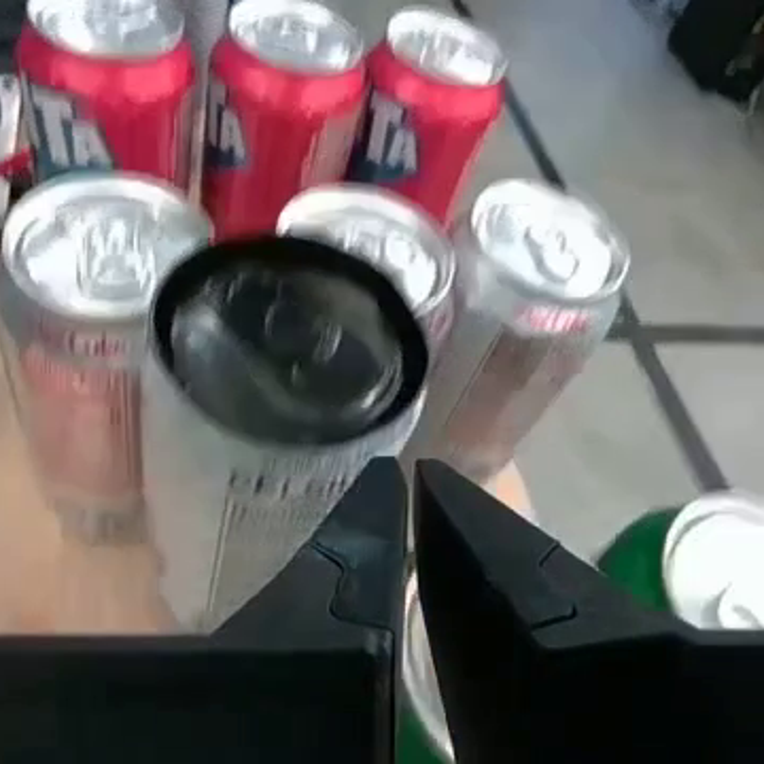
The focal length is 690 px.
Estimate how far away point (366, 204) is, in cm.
21.5
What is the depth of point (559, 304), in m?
0.213
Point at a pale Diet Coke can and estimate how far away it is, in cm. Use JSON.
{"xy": [353, 215], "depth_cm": 21.0}
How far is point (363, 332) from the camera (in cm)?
13.8
